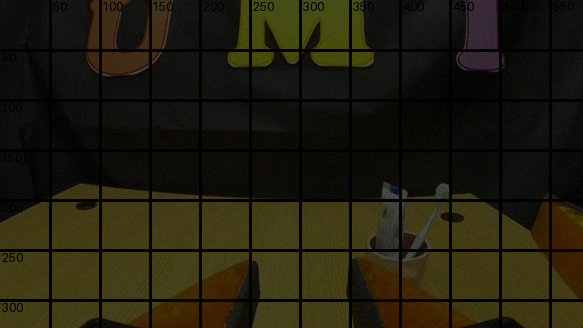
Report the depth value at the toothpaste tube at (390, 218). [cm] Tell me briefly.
Depth: 27.6 cm.
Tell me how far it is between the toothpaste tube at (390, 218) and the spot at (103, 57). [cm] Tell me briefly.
Approximately 64.3 cm.
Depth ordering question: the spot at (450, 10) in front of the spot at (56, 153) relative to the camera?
Yes
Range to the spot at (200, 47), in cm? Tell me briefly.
That's 52.2 cm.
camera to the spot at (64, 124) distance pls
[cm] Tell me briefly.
The camera is 57.1 cm from the spot at (64, 124).
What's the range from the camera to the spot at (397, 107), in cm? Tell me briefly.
Looks like 54.5 cm.
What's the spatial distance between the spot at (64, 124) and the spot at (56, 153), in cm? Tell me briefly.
Estimated: 8.8 cm.
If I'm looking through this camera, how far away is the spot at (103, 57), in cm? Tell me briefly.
I'd say 51.8 cm.
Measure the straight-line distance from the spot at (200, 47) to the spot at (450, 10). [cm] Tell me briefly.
Around 51.5 cm.
